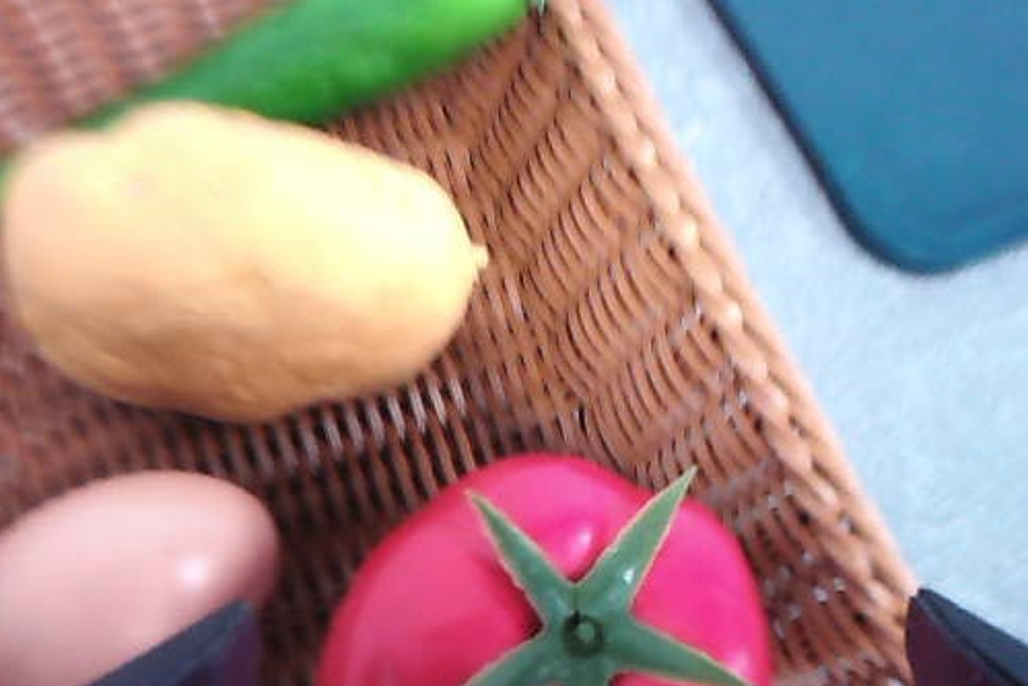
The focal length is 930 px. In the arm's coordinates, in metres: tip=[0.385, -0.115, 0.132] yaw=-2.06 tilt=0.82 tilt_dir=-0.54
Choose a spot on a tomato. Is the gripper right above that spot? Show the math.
Tomato: at (540, 674)
Going straight down, the gripper lands at: (584, 660)
Gap right in the image ≈ -0.007 m
Gap up in the image ≈ -0.002 m
Image right, in the arm's axes = (cos(yaw), sin(yaw)) = (cos(-2.06), sin(-2.06)) = (-0.470, -0.883)
Image up, in the arm's axes = (-sin(yaw), cos(yaw)) = (0.883, -0.470)
Move = gap right × image right + gap up × image up = -0.007 × (-0.470, -0.883) + (-0.002) × (0.883, -0.470) = (0.002, 0.007) m
New position = tip + move = (0.385, -0.115) + (0.002, 0.007) = (0.387, -0.108) m
Distance to move = √(0.002² + 0.007²) = 0.007 m
Lined up (within 0.02 m)? 0.007 < 0.02, so yes
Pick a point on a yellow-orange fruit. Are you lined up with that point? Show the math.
Yellow-orange fruit: at (231, 258)
Going straight down, the gripper lands at: (584, 660)
Gap right in the image ≈ -0.067 m
Gap up in the image ≈ 0.077 m
Image right, in the arm's axes = (cos(yaw), sin(yaw)) = (cos(-2.06), sin(-2.06)) = (-0.470, -0.883)
Image up, in the arm's axes = (-sin(yaw), cos(yaw)) = (0.883, -0.470)
Move = gap right × image right + gap up × image up = -0.067 × (-0.470, -0.883) + 0.077 × (0.883, -0.470) = (0.099, 0.023) m
New position = tip + move = (0.385, -0.115) + (0.099, 0.023) = (0.484, -0.092) m
Distance to move = √(0.099² + 0.023²) = 0.102 m
Lined up (within 0.02 m)? 0.102 ≥ 0.02, so no
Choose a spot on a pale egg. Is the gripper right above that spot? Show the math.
Pale egg: at (104, 584)
Going straight down, the gripper lands at: (584, 660)
Gap right in the image ≈ -0.089 m
Gap up in the image ≈ 0.020 m
Image right, in the arm's axes = (cos(yaw), sin(yaw)) = (cos(-2.06), sin(-2.06)) = (-0.470, -0.883)
Image up, in the arm's axes = (-sin(yaw), cos(yaw)) = (0.883, -0.470)
Move = gap right × image right + gap up × image up = -0.089 × (-0.470, -0.883) + 0.020 × (0.883, -0.470) = (0.059, 0.069) m
New position = tip + move = (0.385, -0.115) + (0.059, 0.069) = (0.444, -0.046) m
Distance to move = √(0.059² + 0.069²) = 0.091 m
Lined up (within 0.02 m)? 0.091 ≥ 0.02, so no
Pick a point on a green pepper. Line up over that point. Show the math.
Green pepper: at (355, 29)
Going straight down, the gripper lands at: (584, 660)
Gap right in the image ≈ -0.052 m
Gap up in the image ≈ 0.148 m
Image right, in the arm's axes = (cos(yaw), sin(yaw)) = (cos(-2.06), sin(-2.06)) = (-0.470, -0.883)
Image up, in the arm's axes = (-sin(yaw), cos(yaw)) = (0.883, -0.470)
Move = gap right × image right + gap up × image up = -0.052 × (-0.470, -0.883) + 0.148 × (0.883, -0.470) = (0.155, -0.024) m
New position = tip + move = (0.385, -0.115) + (0.155, -0.024) = (0.540, -0.139) m
Distance to move = √(0.155² + (-0.024)²) = 0.157 m
Lined up before the move (within 0.02 m)? 0.157 ≥ 0.02, so no
